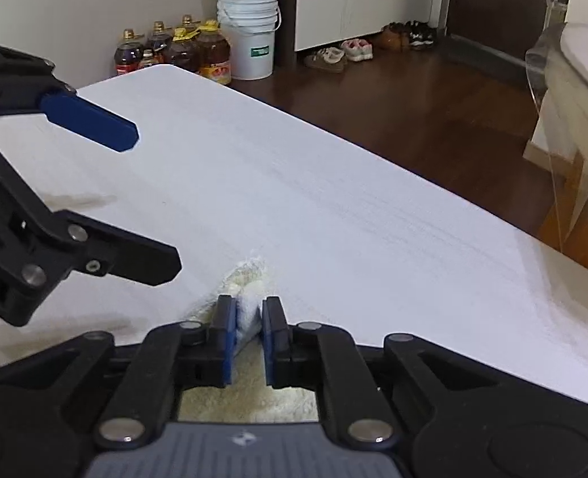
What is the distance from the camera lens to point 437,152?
156.4 cm

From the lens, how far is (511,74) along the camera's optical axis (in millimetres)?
2346

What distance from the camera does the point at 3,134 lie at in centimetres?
29.9

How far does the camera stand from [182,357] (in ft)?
0.29

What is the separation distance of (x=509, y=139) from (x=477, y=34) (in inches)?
56.83

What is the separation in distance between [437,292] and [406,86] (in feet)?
6.80

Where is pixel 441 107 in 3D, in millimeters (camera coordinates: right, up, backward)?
(722, 614, -1882)

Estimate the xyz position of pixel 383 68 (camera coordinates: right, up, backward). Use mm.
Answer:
(521, 936, -2202)

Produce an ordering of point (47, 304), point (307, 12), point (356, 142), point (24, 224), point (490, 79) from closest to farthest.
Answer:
point (24, 224), point (47, 304), point (356, 142), point (307, 12), point (490, 79)

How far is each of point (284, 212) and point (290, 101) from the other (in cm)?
165.5

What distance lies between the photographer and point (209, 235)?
0.745 feet

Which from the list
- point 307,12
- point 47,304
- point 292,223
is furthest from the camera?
point 307,12

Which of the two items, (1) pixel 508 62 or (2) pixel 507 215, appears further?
(1) pixel 508 62

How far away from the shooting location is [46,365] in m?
0.07

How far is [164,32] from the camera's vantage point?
157.1 centimetres

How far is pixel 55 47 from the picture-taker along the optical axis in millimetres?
1345

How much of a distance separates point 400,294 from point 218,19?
1848mm

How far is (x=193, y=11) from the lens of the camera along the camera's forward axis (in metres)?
1.71

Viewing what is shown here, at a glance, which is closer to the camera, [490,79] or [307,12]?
[307,12]

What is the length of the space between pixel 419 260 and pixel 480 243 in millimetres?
47

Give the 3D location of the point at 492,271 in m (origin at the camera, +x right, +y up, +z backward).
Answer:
(0.112, -0.019, -0.221)

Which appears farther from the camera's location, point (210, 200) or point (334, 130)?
point (334, 130)

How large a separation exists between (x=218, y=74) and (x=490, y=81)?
5.403 ft
